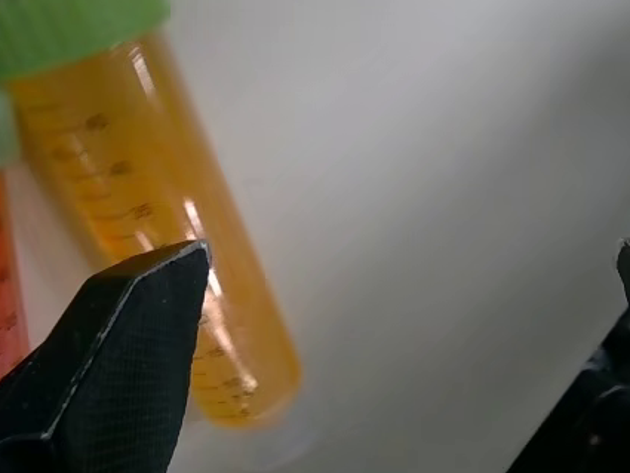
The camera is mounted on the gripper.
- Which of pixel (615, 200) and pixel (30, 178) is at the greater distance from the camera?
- Pixel (615, 200)
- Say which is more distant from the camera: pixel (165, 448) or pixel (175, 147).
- Pixel (175, 147)
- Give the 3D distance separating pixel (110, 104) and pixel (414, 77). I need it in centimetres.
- Approximately 9.1 centimeters
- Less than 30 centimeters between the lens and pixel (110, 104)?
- Yes
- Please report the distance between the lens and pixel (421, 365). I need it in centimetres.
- Approximately 20.5 centimeters
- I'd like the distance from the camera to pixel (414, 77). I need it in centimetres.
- Approximately 16.8 centimeters
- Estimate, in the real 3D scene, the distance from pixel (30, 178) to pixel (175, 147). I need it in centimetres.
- Approximately 3.0 centimeters
